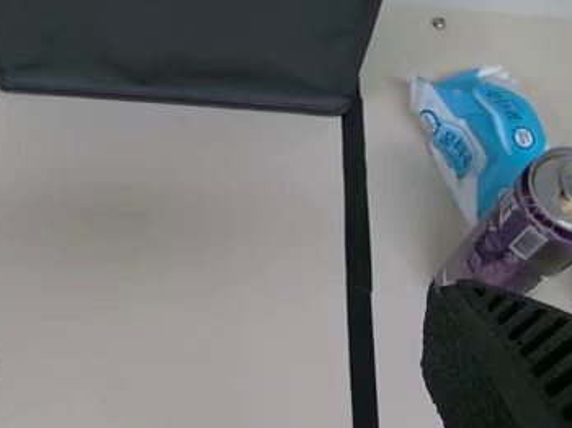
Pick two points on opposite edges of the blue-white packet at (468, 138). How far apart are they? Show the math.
Real span ≈ 8.0 cm
Edges: (433, 156), (529, 108)
Span in the image = √((529 - 433)² + (156 - 108)²) = 107 px
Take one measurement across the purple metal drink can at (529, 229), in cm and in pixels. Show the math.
Real span ≈ 5.2 cm
Edges: (499, 199), (566, 266)
Span in the image = √((566 - 499)² + (266 - 199)²) = 95 px
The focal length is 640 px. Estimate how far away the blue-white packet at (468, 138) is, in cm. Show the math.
Depth = focal length · real span / span in the image = 640 · 8.0 / 107 = 47.9 cm
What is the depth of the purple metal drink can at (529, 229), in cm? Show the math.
Depth = focal length · real span / span in the image = 640 · 5.2 / 95 = 35.0 cm
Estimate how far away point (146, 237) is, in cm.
47.8
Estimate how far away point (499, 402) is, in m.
0.083
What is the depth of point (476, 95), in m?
0.477
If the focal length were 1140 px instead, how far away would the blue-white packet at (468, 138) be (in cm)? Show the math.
Depth = focal length · real span / span in the image = 1140 · 8.0 / 107 = 85.2 cm
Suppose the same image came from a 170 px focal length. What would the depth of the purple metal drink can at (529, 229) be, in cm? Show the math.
Depth = focal length · real span / span in the image = 170 · 5.2 / 95 = 9.3 cm
